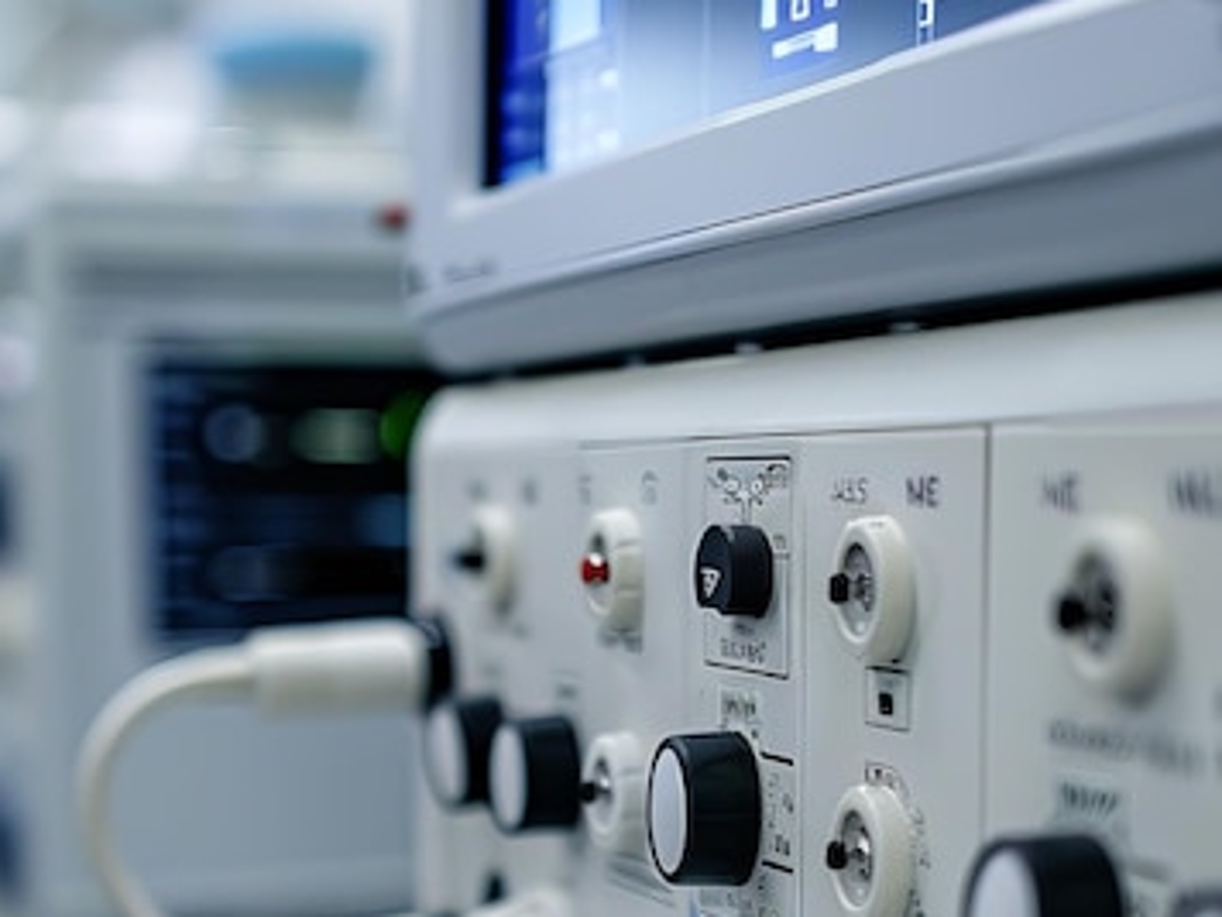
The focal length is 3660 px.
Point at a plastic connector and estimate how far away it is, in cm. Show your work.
Pixel: (338, 668)
Endpoints: (248, 671), (430, 661)
Span in the image = √((430 − 248)² + (671 − 661)²) = 182 px
Physical span ≈ 4.4 cm
Distance from the camera = focal length × physical span ÷ span in the image = 3660 × 4.4 ÷ 182 = 88.5 cm
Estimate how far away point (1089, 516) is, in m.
0.646
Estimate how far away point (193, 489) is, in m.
1.162
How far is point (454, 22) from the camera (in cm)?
86.7
